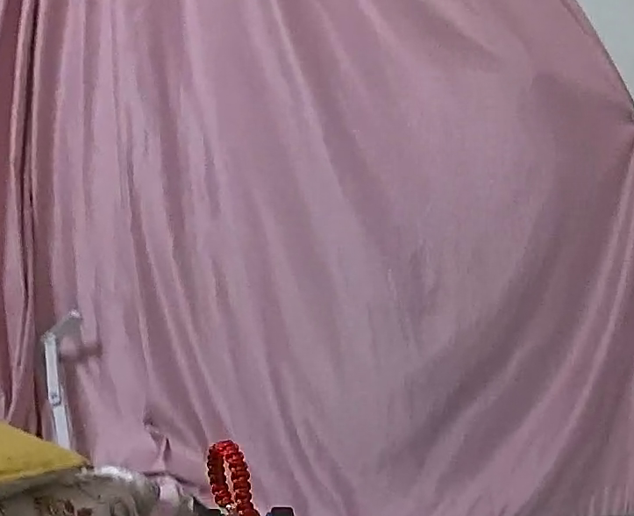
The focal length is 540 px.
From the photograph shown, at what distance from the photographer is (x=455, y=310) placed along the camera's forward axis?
1.18 meters

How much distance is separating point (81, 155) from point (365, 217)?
80.7 centimetres

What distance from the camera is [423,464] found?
1185mm

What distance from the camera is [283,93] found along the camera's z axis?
4.145ft

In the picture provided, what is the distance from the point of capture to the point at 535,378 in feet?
3.79

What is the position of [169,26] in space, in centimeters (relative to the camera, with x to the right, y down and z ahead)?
(-37.4, -66.3, 137.3)

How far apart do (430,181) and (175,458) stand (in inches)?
36.50

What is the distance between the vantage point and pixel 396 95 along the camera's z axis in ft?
4.04

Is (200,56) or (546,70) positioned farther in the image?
(200,56)

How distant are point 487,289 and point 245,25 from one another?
86.6 cm

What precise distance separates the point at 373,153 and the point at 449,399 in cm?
58.1

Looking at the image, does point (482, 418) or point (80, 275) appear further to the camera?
point (80, 275)

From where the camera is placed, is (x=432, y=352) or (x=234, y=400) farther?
(x=234, y=400)

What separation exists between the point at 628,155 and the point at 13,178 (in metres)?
1.61

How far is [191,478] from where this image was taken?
1.25m

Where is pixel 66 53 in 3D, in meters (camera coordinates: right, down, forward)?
(-0.710, -0.656, 1.428)

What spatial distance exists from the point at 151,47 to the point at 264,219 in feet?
1.95

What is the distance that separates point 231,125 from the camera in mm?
1305

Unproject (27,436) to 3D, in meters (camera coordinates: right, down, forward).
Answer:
(-0.502, 0.294, 0.801)

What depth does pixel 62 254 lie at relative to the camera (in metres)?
1.40

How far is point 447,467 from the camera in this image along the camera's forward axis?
1.17m
